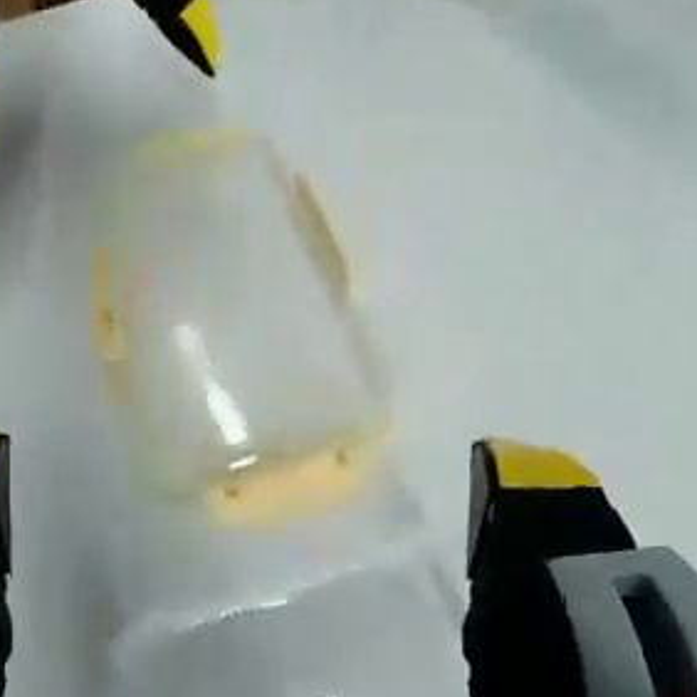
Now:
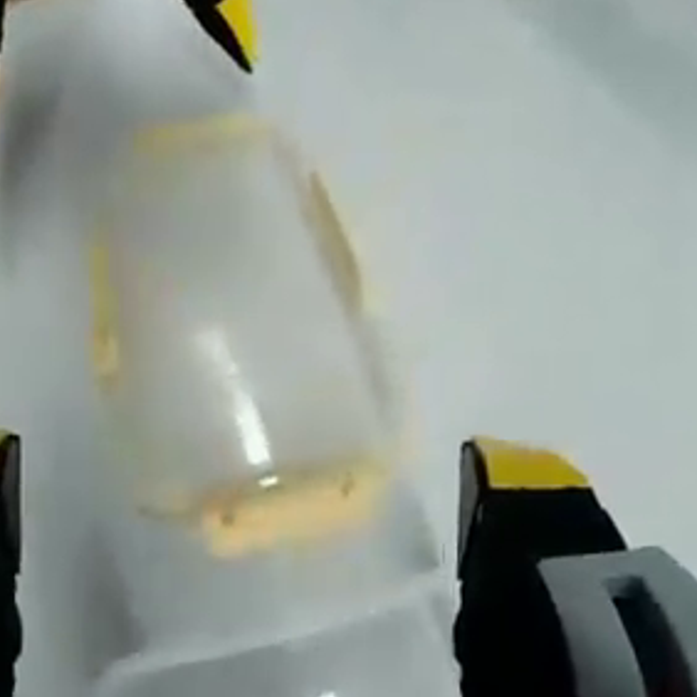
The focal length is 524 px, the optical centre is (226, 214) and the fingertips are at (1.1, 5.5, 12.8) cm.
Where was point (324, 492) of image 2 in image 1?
[320, 462]
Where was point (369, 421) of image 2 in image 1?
[360, 397]
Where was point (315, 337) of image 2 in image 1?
[302, 324]
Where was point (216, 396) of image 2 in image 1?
[210, 382]
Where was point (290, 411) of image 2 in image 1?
[283, 392]
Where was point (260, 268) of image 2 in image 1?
[249, 262]
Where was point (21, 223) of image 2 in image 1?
[10, 236]
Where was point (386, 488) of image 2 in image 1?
[378, 454]
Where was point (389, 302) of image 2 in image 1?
[376, 294]
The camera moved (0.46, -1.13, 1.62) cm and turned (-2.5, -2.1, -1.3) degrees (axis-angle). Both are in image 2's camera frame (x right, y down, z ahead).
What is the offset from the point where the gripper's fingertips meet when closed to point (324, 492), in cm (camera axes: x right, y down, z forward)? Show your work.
Match in image 1: (320, 462)
Lens distortion: too large to triangulate
Estimated depth: about 16.7 cm
Right of the camera: about 3.5 cm
Down from the camera: about 10.0 cm
Offset = (right, down, depth) - fingertips = (3.5, 10.0, 16.7) - (1.1, 5.5, 12.8) = (2.4, 4.5, 3.9) cm
Would the fingertips close on that exact spot? no
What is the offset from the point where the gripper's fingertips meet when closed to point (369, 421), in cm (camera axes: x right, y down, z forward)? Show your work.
Match in image 1: (360, 397)
Lens distortion: too large to triangulate
Estimated depth: about 18.4 cm
Right of the camera: about 5.5 cm
Down from the camera: about 7.9 cm
Offset = (right, down, depth) - fingertips = (5.5, 7.9, 18.4) - (1.1, 5.5, 12.8) = (4.4, 2.4, 5.6) cm
Would the fingertips close on that exact spot? no
